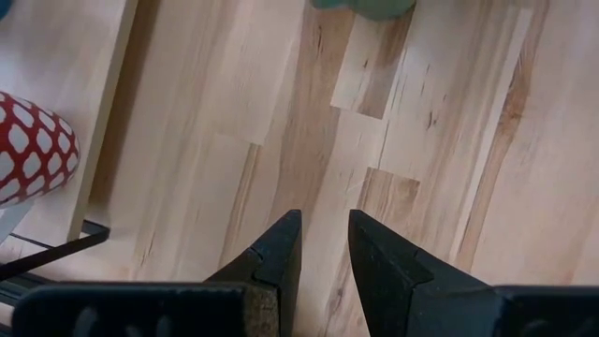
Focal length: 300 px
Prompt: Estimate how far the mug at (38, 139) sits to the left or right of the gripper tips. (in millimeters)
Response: 175 to the left

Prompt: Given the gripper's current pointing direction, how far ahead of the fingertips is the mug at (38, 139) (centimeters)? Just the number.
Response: 8.6

